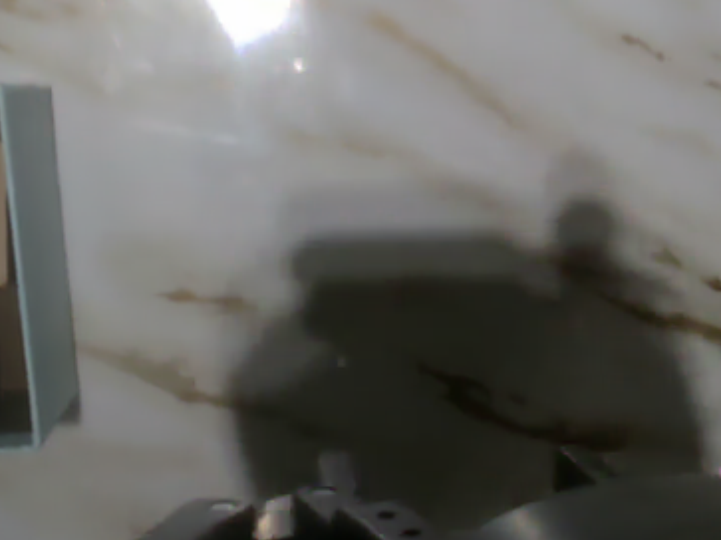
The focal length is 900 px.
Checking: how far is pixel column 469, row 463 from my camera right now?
17.6 in or so.
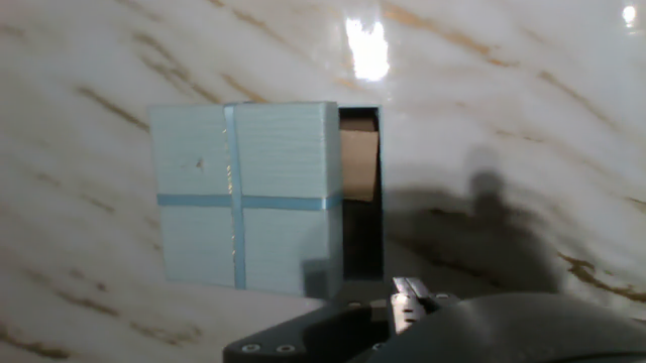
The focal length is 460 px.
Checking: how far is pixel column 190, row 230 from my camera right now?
14.7 in or so.
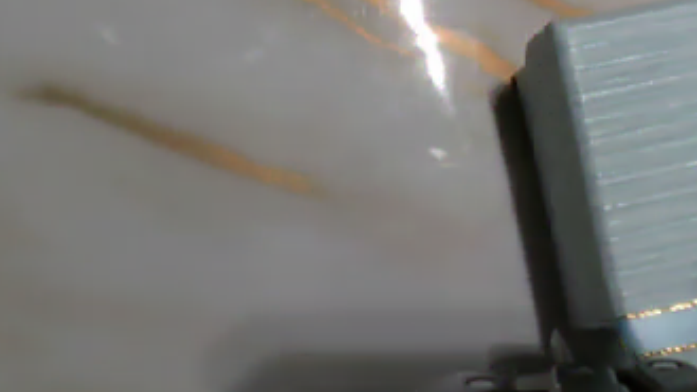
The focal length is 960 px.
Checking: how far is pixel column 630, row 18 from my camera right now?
8.0 in or so.
